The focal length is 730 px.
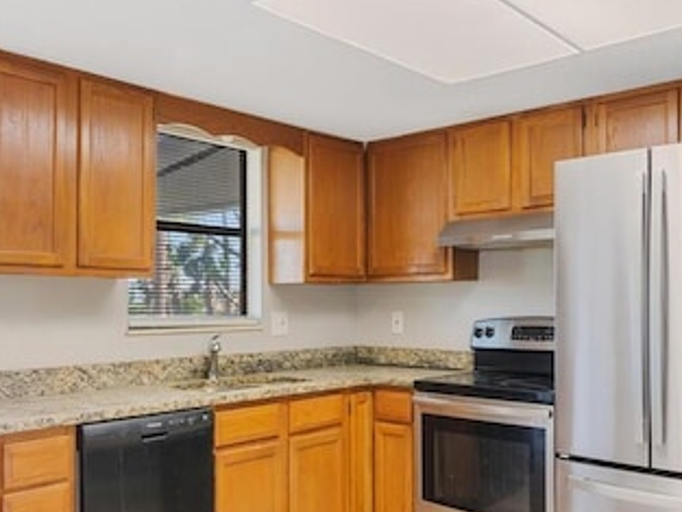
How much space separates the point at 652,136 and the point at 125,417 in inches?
94.7

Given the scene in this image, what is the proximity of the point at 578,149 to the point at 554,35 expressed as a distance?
0.82m

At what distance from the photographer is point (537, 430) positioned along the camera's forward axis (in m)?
3.00

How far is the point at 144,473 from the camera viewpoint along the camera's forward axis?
2617 millimetres

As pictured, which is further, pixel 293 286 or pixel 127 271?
pixel 293 286

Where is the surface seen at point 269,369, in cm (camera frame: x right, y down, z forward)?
(-40, 62, 393)

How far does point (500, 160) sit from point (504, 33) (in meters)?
1.02

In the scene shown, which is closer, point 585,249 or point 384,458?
point 585,249

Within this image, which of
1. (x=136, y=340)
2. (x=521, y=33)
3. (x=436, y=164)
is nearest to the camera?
(x=521, y=33)

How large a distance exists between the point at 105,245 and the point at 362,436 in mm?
1586

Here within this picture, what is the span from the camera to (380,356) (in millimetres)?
4422

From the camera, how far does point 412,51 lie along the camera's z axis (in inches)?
113

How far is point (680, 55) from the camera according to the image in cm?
280

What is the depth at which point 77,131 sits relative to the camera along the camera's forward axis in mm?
2867

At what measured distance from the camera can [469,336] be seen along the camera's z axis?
402 centimetres

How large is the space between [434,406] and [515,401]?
0.43 m

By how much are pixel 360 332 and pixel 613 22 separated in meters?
2.45

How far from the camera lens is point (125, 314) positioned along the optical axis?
10.8 ft

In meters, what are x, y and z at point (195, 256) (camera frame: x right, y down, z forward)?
(-0.77, 0.01, 3.79)

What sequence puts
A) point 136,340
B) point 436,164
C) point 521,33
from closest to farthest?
point 521,33, point 136,340, point 436,164

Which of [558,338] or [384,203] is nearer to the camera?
[558,338]

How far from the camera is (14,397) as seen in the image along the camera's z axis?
2809 mm

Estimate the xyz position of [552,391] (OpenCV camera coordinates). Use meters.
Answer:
(0.85, 0.56, 3.00)
